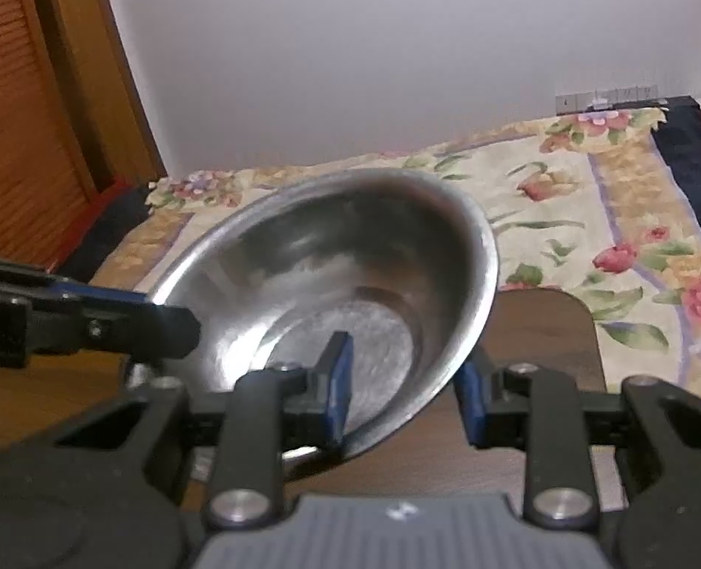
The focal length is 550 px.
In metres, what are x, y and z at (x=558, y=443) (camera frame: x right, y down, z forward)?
(0.030, 0.024, 0.073)

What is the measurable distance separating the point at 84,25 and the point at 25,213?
122.4cm

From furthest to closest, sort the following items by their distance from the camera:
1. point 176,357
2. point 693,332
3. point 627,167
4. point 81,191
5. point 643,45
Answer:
point 643,45, point 81,191, point 627,167, point 693,332, point 176,357

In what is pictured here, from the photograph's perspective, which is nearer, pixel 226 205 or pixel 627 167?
pixel 627 167

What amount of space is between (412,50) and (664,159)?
1232 mm

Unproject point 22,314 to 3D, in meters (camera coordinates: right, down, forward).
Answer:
(-0.095, 0.011, 0.137)

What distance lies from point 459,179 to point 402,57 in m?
1.008

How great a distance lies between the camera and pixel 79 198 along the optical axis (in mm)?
1356

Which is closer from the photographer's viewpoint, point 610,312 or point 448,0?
point 610,312

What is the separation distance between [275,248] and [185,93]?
7.697 ft

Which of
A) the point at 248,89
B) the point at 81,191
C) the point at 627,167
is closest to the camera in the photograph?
the point at 627,167

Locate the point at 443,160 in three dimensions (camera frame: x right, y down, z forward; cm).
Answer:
(22.9, -30.6, 131.7)

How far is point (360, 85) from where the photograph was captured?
82.24 inches

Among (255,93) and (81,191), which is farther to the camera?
(255,93)

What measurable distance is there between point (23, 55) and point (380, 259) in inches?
54.39

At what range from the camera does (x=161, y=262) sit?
121.0 centimetres

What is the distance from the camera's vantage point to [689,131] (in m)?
1.048

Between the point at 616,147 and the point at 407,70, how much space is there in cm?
112.7

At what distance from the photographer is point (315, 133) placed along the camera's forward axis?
7.396ft

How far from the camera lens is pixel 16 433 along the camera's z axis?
1.305ft

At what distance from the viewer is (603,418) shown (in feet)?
0.298

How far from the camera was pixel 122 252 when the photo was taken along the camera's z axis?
126.4 cm

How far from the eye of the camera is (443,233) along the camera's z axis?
0.526 ft
